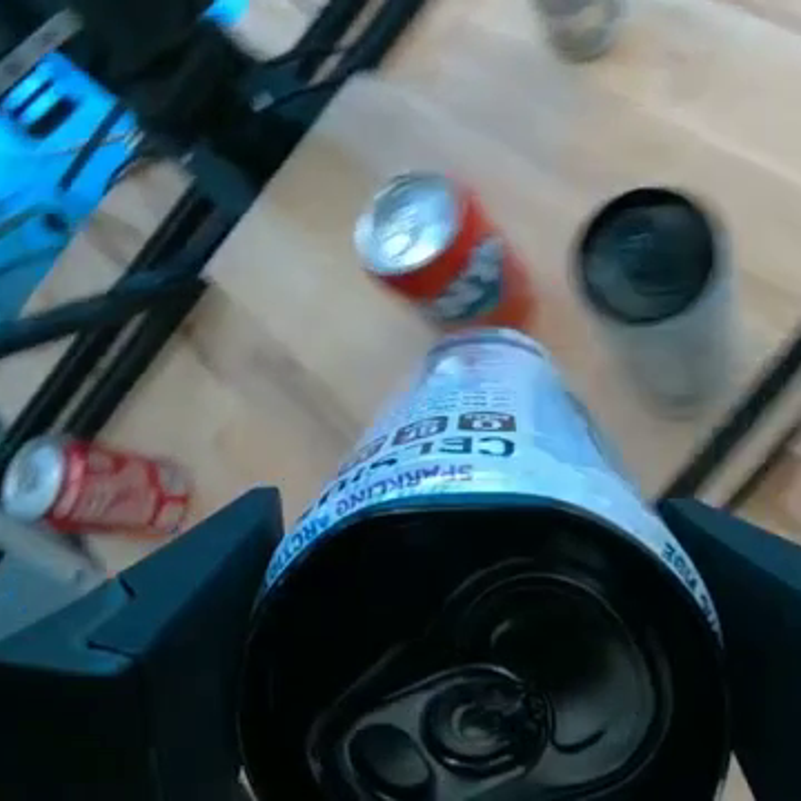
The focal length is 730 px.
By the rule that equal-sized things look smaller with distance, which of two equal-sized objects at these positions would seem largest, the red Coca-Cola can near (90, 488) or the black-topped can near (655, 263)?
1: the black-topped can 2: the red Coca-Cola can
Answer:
1: the black-topped can
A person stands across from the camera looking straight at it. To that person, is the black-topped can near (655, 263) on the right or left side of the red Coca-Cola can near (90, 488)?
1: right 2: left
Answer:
2: left
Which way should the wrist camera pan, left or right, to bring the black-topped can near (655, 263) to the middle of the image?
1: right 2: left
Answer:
1: right
